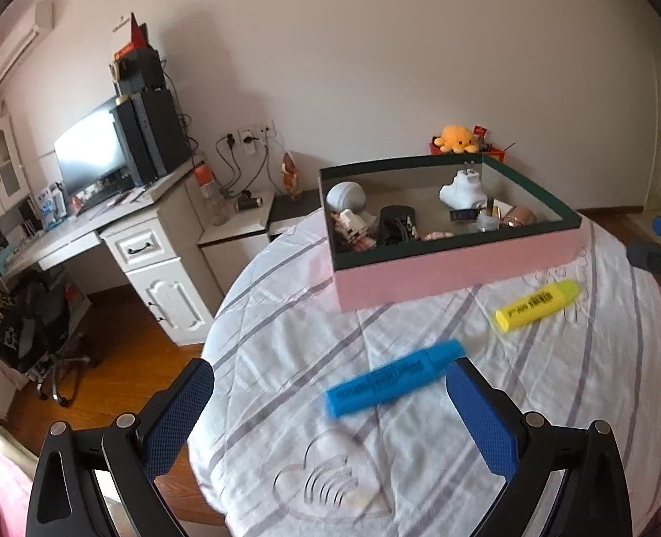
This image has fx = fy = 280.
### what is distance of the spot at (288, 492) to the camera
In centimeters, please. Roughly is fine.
about 13 cm

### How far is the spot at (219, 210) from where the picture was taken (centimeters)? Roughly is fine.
about 110 cm

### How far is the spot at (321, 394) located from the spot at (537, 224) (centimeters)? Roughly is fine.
about 25 cm

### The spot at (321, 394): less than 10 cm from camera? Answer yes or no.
no

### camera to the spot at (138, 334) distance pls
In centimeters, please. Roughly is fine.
about 131 cm

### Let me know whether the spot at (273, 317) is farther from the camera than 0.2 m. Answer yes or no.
yes

